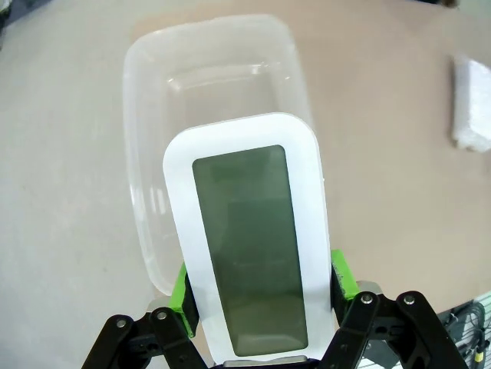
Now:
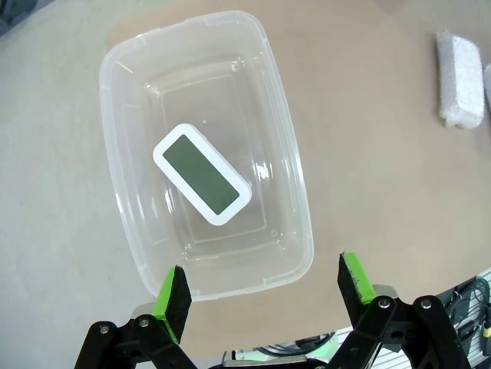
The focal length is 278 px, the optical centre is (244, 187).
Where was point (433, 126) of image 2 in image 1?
[445, 147]
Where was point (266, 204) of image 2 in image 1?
hidden
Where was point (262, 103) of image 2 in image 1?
[281, 108]
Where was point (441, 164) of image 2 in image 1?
[449, 185]
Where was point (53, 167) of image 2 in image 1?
[61, 153]
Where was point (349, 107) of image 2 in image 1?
[365, 120]
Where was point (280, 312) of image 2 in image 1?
hidden
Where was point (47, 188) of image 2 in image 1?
[53, 174]
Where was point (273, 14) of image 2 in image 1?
[299, 23]
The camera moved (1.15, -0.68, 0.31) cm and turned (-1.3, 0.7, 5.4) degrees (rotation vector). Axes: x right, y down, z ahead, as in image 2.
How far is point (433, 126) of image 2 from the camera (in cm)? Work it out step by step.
In image 1: (445, 147)
Lens distortion: too large to triangulate
Depth ≈ 38.5 cm
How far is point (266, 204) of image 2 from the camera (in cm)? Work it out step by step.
In image 1: hidden, so can't triangulate
Depth ≈ 40.3 cm
